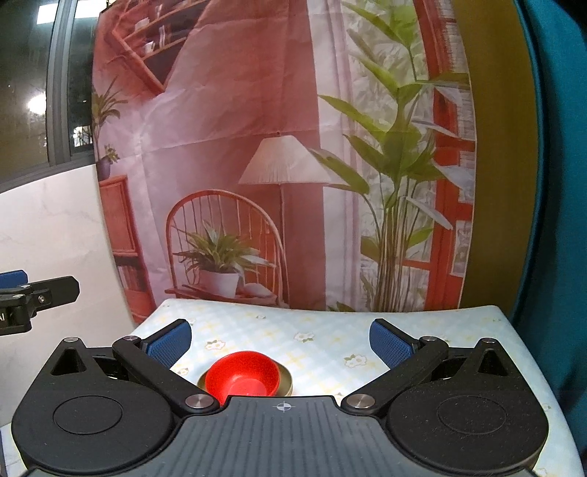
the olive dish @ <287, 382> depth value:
42.7 cm
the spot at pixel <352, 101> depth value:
55.8 cm
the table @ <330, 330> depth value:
61.7 cm
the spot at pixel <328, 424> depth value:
5.0 cm
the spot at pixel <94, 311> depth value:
105.6 cm
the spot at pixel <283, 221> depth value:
72.6 cm
